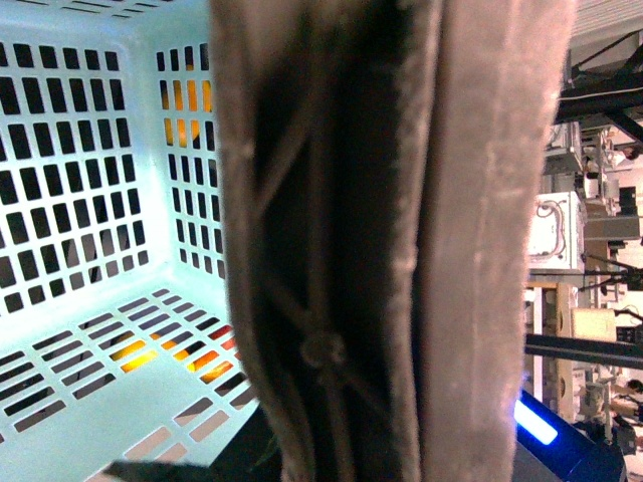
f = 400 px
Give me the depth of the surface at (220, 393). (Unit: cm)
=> 25.0 cm.
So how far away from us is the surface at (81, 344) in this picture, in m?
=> 0.293 m.
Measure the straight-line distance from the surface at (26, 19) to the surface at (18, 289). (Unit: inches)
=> 6.6 in.
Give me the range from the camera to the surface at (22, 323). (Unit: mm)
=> 273 mm.
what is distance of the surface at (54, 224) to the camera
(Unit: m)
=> 0.276 m.
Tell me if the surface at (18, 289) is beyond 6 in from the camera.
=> Yes.
